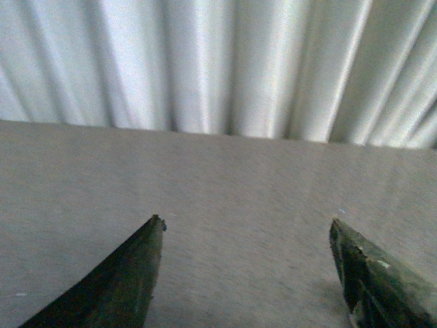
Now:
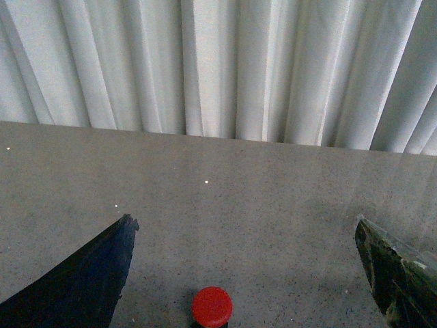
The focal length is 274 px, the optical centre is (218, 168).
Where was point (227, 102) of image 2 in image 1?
[160, 87]
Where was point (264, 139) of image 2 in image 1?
[206, 130]
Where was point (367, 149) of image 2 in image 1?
[325, 141]
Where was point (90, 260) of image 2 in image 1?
on the gripper
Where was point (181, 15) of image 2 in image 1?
out of view
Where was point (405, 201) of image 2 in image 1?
[360, 211]
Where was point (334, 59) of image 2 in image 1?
[282, 35]
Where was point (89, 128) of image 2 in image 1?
out of view
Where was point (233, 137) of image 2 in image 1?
[173, 128]
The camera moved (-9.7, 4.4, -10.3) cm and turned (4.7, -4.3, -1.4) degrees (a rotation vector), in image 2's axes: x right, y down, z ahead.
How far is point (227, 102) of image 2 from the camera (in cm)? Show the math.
In image 1: (160, 87)
Lens distortion: small
With the camera's turn undone = (160, 87) rotated by (-4.7, 4.3, 1.4) degrees = (184, 111)
Disparity in x = 184 - 227 = -43 px
Pixels from centre = 184 - 218 = -34 px
Depth = (focal length * move right - pixels from centre * move ahead) / disparity = (274 * (-9.7) - (-34) * (-10.3)) / (-43) = (-2657.8 - 350.2) / (-43) = -3008 / (-43) = 70.0 cm
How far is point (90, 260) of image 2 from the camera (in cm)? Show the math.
In image 1: it moves with the camera, so can't triangulate
Depth: about 7.4 cm
